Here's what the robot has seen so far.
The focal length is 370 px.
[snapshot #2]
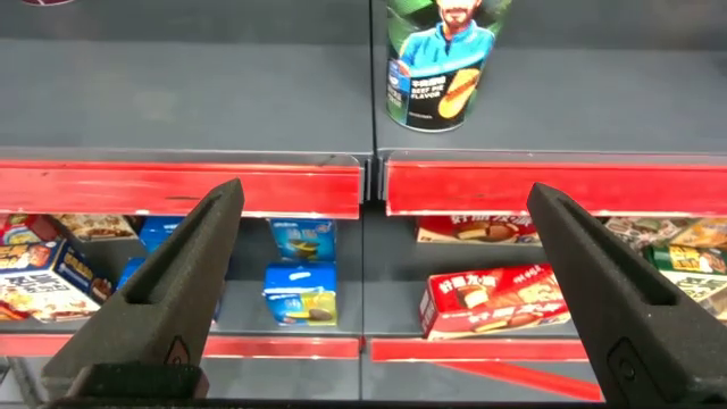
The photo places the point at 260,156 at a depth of 25.0 cm.
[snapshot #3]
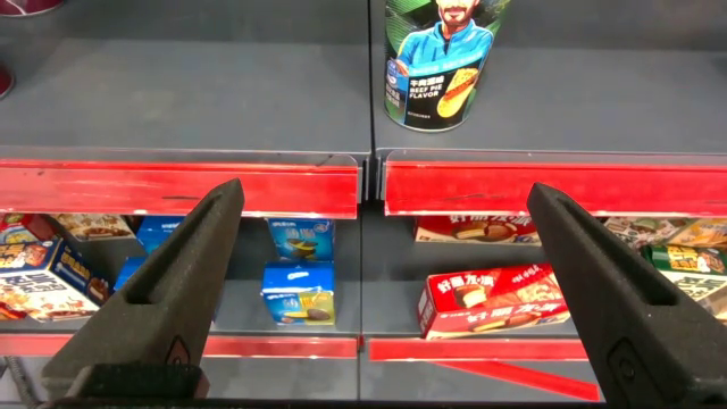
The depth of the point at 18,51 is 31.4 cm.
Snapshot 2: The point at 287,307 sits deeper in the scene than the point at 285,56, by 17.5 cm.
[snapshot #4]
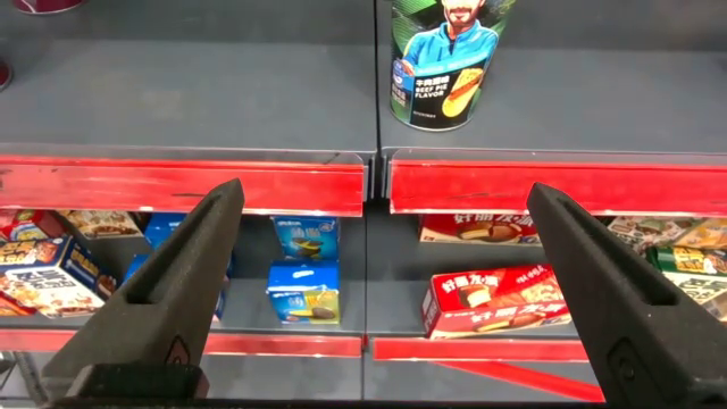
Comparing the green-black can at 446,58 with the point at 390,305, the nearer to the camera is the green-black can at 446,58.
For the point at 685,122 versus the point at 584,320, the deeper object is the point at 685,122.
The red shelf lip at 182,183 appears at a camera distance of 25.4 cm.
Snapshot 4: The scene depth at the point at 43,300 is 50.8 cm.
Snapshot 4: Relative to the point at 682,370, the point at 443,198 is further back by 19.1 cm.
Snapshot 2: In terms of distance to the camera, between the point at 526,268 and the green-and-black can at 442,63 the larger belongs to the point at 526,268.
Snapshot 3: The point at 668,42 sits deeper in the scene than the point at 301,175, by 8.1 cm.
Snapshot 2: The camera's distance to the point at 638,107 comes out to 27.7 cm.
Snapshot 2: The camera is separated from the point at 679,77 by 30.0 cm.
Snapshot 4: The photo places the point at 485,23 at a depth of 20.9 cm.
